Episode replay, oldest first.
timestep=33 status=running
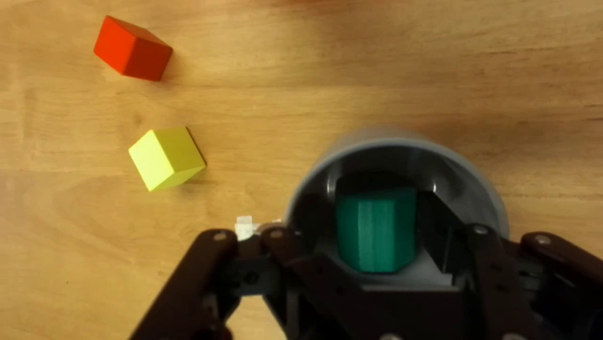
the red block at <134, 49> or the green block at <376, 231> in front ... The green block.
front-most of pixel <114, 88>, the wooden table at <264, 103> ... The wooden table at <264, 103>.
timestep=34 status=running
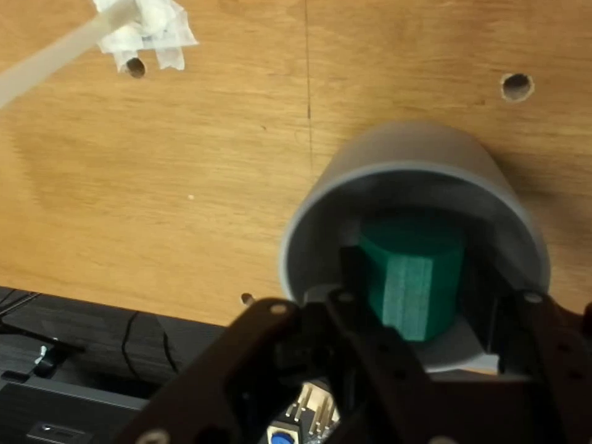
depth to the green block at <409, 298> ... 146 mm.
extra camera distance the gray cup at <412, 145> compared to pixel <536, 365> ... 58 mm.
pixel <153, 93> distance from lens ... 210 mm.
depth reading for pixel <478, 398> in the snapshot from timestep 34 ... 88 mm.
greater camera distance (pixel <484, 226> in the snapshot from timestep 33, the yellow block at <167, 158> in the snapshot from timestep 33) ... The yellow block at <167, 158> in the snapshot from timestep 33.
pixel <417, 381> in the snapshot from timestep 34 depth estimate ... 84 mm.
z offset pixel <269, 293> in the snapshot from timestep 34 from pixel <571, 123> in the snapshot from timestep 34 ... 91 mm.
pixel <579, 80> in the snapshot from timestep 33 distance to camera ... 161 mm.
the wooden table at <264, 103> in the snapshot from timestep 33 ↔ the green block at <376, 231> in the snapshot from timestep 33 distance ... 117 mm.
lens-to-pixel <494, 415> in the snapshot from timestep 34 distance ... 83 mm.
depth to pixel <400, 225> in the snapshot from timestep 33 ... 155 mm.
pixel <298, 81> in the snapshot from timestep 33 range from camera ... 216 mm.
